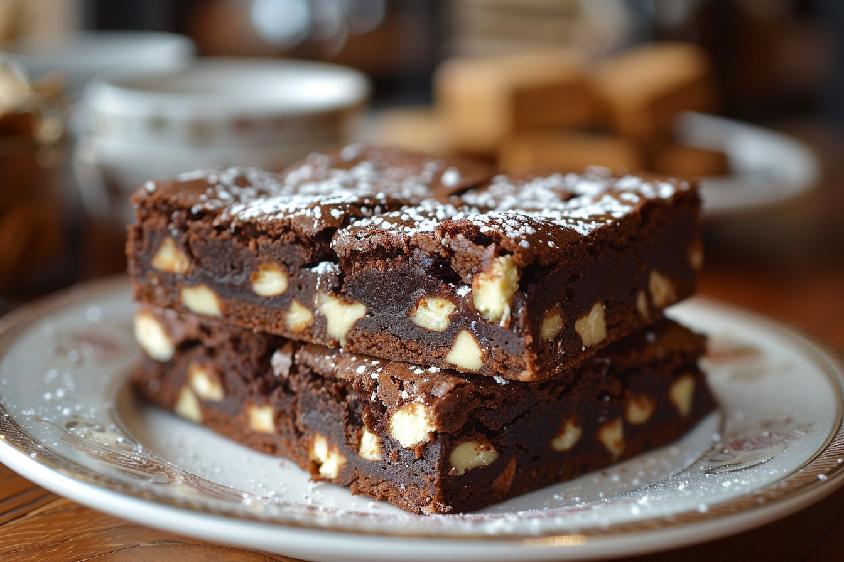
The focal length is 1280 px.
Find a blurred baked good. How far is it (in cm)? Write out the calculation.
Pixel: (512, 96)
Endpoints: (437, 106), (591, 84)
Size in the image = √((591 - 437)² + (106 - 84)²) = 156 px
Actual size ≈ 5.6 cm
Distance from the camera = focal length × actual size / size in the image = 1280 × 5.6 / 156 = 45.9 cm
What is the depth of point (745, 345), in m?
0.320
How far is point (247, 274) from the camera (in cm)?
28.0
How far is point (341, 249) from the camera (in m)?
0.266
